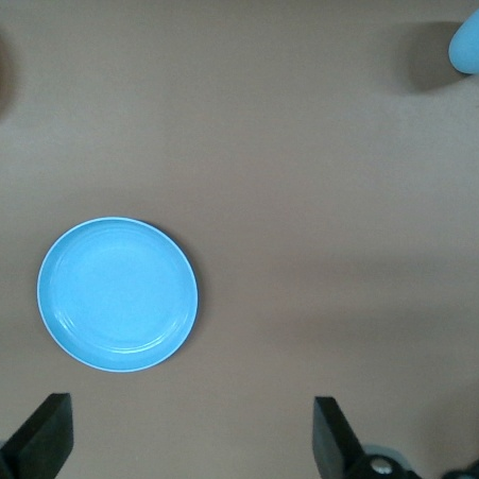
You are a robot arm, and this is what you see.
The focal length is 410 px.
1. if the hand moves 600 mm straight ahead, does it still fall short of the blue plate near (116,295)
no
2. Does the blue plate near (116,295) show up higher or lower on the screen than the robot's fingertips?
higher
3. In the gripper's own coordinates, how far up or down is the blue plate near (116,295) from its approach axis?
down by 32 mm
